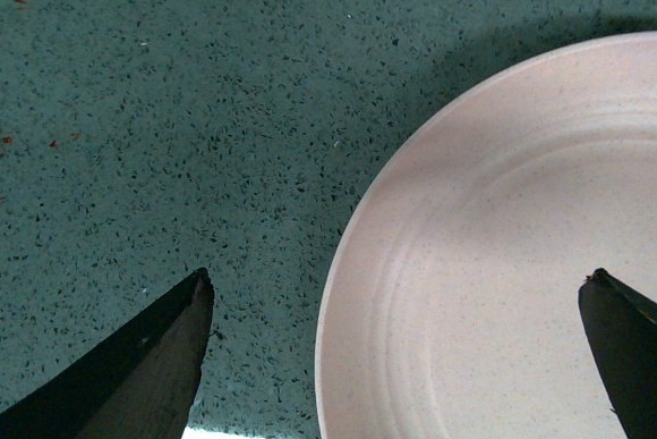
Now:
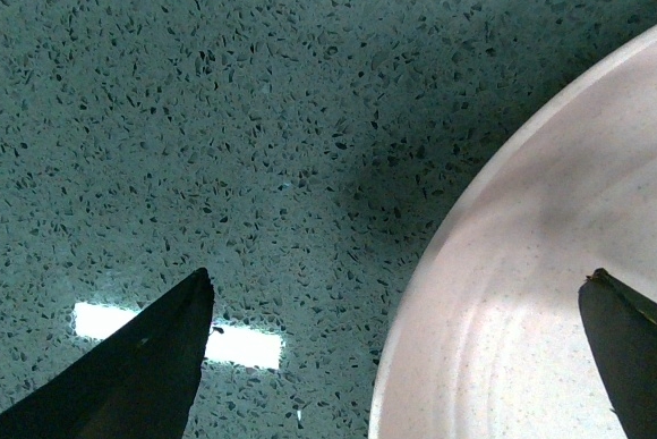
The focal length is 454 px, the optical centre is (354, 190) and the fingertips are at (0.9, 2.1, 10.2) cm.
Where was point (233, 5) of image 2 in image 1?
[232, 107]
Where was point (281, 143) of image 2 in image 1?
[262, 191]
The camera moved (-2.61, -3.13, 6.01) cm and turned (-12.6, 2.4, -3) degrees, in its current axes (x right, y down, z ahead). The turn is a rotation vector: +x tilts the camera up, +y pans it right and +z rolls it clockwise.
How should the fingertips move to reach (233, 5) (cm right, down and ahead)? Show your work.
Same point in image 1: (232, 107)
Lens distortion: small
Without the rotation = (232, 107) rotated by (12.6, -2.4, 3) degrees = (210, -12)
Parallax in x = 210 - 233 = -23 px
Pixels from centre = 210 - 354 = -144 px
Depth = (focal length · move right - pixels from centre · move ahead) / parallax = (454 · (-2.61) - (-144) · 6.01) / (-23) = (-1184.94 - (-865.44)) / (-23) = -319.5 / (-23) = 13.9 cm
Right of the camera = (x - centre x) · depth / focal length = (233 - 354) · 13.9 / 454 = -3.7 cm
Down from the camera = (y - centre y) · depth / focal length = (5 - 190) · 13.9 / 454 = -5.7 cm
Offset = (right, down, depth) - fingertips = (-3.7, -5.7, 13.9) - (0.9, 2.1, 10.2) = (-4.6, -7.8, 3.7) cm
Between the fingers? no
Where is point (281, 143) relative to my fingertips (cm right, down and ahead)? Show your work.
Same point in image 1: (262, 191)
Lens distortion: small
Without the rotation = (262, 191) rotated by (12.6, -2.4, 3) degrees = (242, 84)
Parallax in y = 84 - 143 = -59 px
Pixels from centre = 84 - 190 = -106 px
Depth = (focal length · move down - pixels from centre · move ahead) / parallax = (454 · (-3.13) - (-106) · 6.01) / (-59) = (-1421.02 - (-637.06)) / (-59) = -783.96 / (-59) = 13.3 cm
Right of the camera = (x - centre x) · depth / focal length = (281 - 354) · 13.3 / 454 = -2.1 cm
Down from the camera = (y - centre y) · depth / focal length = (143 - 190) · 13.3 / 454 = -1.4 cm
Offset = (right, down, depth) - fingertips = (-2.1, -1.4, 13.3) - (0.9, 2.1, 10.2) = (-3.0, -3.5, 3.1) cm
Between the fingers? no
